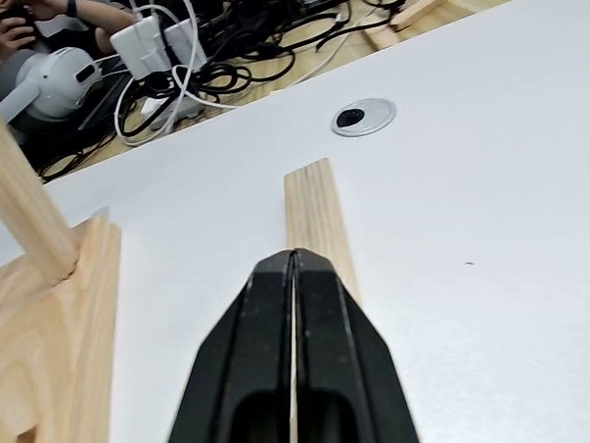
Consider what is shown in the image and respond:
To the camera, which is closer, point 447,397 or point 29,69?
point 447,397

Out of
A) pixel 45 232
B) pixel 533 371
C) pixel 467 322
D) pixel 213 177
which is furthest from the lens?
pixel 213 177

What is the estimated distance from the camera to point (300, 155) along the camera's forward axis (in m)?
0.274

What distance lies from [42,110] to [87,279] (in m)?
0.421

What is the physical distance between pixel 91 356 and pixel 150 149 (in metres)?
0.278

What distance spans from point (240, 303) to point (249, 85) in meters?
0.440

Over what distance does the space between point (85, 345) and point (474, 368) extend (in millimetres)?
215

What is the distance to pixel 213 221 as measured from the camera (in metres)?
0.249

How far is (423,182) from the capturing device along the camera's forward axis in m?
0.206

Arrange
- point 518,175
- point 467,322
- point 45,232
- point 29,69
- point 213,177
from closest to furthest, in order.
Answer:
point 467,322 < point 518,175 < point 45,232 < point 213,177 < point 29,69

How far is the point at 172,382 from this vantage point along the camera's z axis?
0.532 ft

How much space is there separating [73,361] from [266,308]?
174 millimetres

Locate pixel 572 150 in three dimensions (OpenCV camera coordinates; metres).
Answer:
(0.171, -0.043, 0.185)

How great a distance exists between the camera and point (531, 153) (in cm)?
19.4

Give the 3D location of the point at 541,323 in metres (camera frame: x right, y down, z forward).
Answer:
(0.109, 0.045, 0.129)

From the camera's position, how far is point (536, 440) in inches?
4.08

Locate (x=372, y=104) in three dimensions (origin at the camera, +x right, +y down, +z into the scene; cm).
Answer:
(7.3, -11.1, 29.1)

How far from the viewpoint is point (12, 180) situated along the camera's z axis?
0.204m

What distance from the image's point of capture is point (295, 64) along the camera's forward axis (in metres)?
0.454

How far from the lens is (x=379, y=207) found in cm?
20.5

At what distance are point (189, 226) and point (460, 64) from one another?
291 mm

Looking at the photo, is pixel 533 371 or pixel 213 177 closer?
pixel 533 371

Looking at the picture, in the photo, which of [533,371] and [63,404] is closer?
[533,371]
